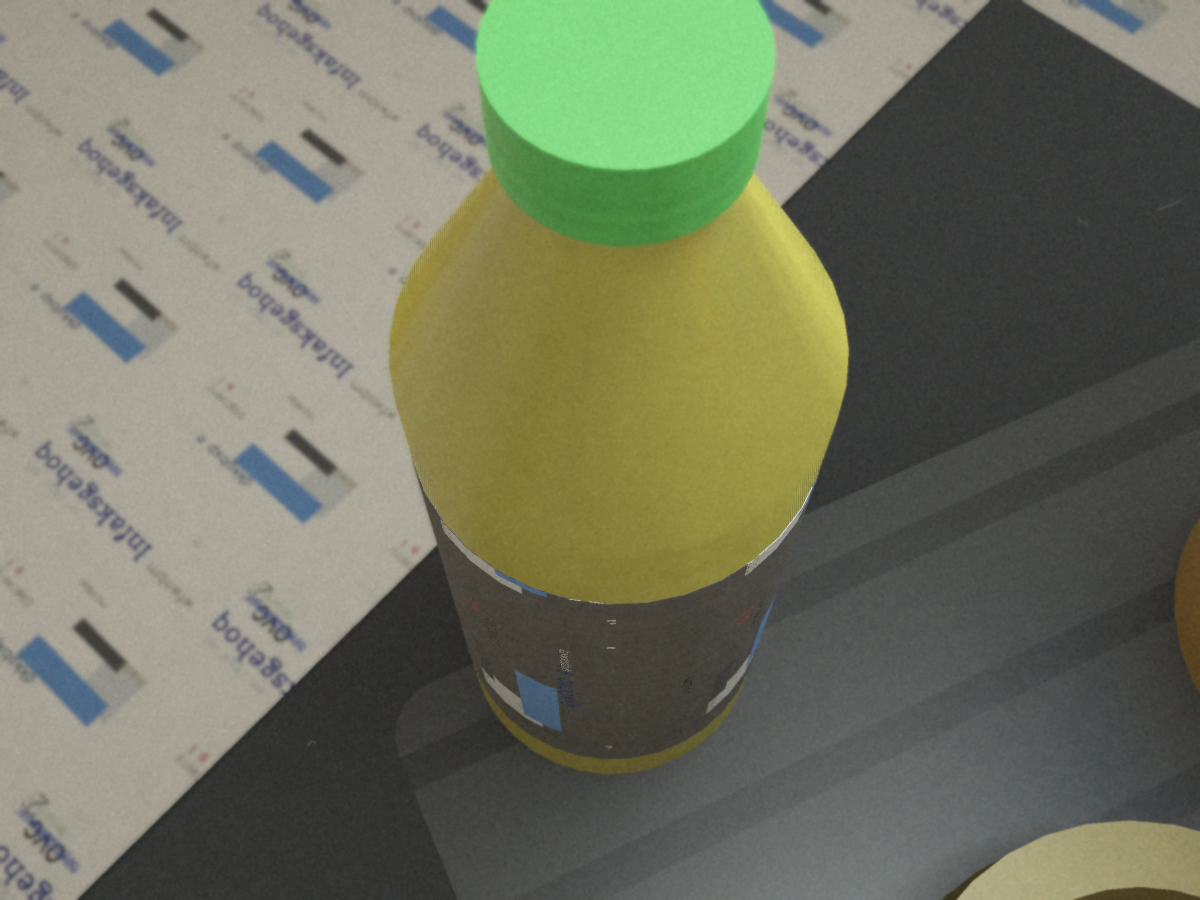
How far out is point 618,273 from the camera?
0.147 metres

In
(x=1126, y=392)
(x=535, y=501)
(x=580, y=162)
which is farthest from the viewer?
(x=1126, y=392)

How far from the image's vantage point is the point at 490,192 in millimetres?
157

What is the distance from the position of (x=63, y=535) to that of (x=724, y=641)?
3.732 ft

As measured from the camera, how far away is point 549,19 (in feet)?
0.446

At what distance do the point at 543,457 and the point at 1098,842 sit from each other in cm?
16.3

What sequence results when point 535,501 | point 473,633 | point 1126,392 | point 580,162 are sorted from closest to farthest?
point 580,162, point 535,501, point 473,633, point 1126,392

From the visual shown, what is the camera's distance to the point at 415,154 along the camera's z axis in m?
1.425

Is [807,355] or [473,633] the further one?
[473,633]

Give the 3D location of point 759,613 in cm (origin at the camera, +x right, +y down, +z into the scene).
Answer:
(2.8, 2.8, 23.2)

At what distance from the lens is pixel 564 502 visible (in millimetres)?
169

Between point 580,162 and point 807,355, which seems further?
point 807,355

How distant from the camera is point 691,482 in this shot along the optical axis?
16.7 cm

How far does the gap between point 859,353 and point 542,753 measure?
0.423ft

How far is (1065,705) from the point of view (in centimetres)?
30.0

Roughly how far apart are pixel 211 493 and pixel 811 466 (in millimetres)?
1146

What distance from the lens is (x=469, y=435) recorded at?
170mm

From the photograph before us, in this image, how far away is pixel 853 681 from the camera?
0.303m

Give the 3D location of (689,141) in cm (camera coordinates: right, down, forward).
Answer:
(0.9, -3.0, 12.9)

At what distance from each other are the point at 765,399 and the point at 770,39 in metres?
0.047

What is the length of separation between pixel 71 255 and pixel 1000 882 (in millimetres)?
1301

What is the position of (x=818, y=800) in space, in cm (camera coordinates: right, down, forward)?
(4.8, 7.6, 29.1)
